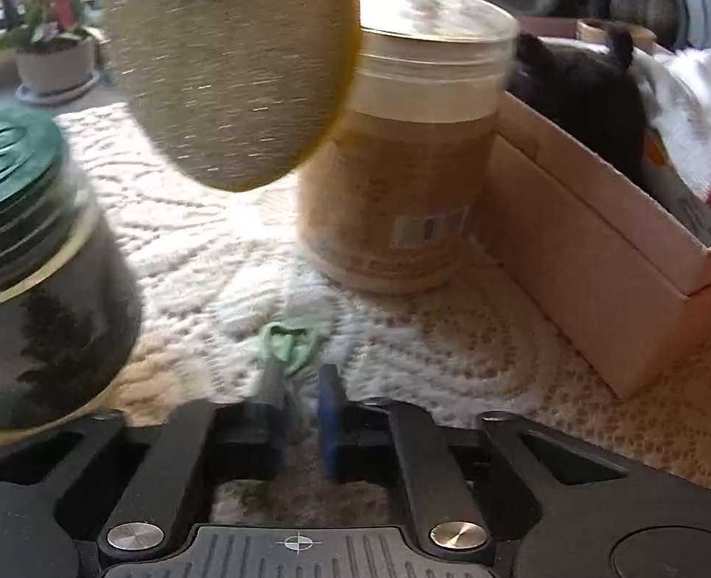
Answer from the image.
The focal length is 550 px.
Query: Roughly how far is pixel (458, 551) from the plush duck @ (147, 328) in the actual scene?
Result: Not in the image.
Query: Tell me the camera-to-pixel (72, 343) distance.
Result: 141mm.
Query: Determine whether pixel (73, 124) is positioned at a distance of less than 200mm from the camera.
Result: No.
